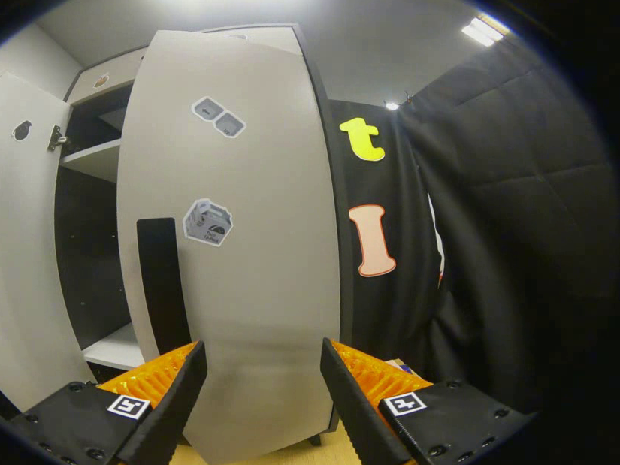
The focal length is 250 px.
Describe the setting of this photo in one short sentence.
It is an indoor space with a tall, light-coloured cabinet next to a wall hung with black fabric.
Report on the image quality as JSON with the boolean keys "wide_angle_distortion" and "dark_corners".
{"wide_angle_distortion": true, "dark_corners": true}
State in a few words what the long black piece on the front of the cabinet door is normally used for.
Pulling the door open
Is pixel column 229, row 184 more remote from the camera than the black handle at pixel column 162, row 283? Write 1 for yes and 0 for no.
1
